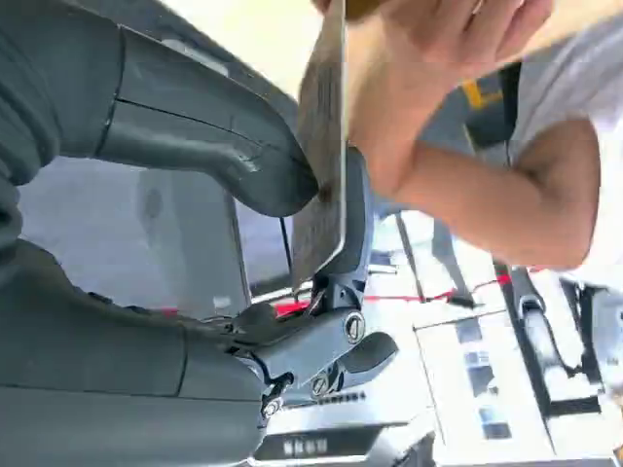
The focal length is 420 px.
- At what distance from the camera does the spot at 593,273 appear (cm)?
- 60 cm
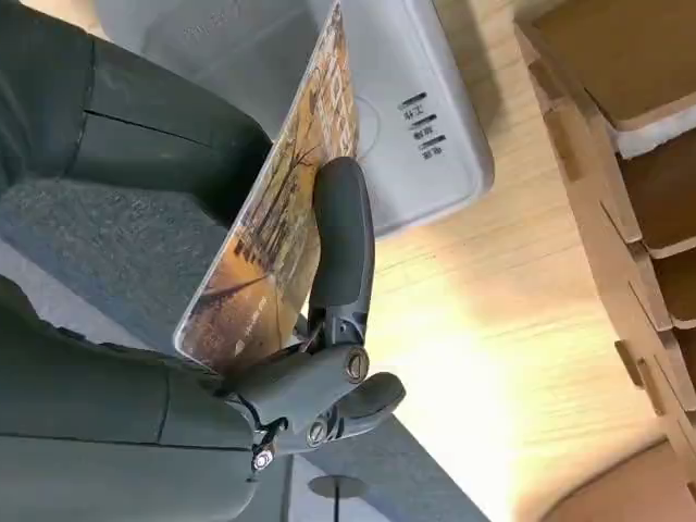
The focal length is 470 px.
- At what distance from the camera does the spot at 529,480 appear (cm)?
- 40 cm
